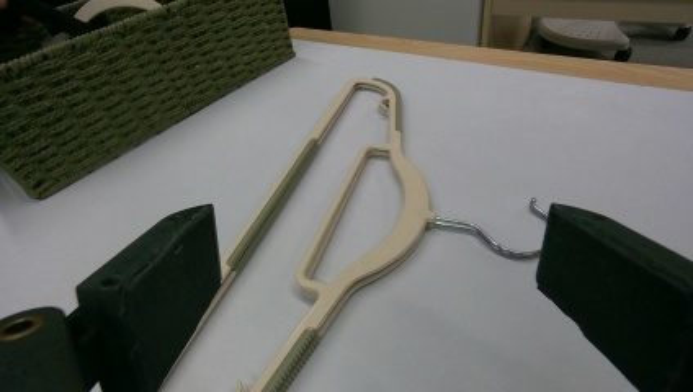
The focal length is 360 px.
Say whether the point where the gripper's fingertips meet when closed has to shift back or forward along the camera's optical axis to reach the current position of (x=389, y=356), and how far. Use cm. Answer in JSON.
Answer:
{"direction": "forward", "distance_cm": 7.6}

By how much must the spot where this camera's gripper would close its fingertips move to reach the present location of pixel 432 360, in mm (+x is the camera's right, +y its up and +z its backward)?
(36, -79, -72)

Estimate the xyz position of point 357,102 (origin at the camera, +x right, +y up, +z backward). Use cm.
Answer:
(1.3, 10.6, -40.2)

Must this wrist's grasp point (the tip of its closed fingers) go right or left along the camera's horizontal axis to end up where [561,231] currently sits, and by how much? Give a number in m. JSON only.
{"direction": "right", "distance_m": 0.044}

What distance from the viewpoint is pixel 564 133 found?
11.92 inches

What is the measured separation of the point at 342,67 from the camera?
48.2 centimetres

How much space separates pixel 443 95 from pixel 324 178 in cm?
17.1

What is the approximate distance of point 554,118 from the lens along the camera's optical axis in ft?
1.051

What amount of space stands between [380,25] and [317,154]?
147.0 centimetres

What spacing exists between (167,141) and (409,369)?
35.9 centimetres

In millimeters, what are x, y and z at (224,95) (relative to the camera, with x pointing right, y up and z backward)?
(-161, 133, -471)

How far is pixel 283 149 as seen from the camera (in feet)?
1.163

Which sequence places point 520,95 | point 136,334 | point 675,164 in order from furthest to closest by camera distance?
point 520,95 → point 675,164 → point 136,334

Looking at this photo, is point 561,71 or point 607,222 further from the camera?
point 561,71

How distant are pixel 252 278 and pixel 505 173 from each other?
206 millimetres

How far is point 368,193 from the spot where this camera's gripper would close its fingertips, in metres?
0.174

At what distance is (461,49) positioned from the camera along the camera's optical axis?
510 millimetres

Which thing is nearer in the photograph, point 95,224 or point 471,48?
point 95,224

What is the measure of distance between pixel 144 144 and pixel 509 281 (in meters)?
0.399

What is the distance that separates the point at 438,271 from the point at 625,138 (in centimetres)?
20.3

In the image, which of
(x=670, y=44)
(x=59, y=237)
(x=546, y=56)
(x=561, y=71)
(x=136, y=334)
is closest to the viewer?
(x=136, y=334)

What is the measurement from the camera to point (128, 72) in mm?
373

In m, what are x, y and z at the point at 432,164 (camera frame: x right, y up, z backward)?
(0.073, 0.027, -0.301)

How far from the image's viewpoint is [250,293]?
0.233 metres

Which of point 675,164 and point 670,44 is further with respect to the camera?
point 670,44

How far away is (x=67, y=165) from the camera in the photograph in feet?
1.177

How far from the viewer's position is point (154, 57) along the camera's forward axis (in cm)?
38.9
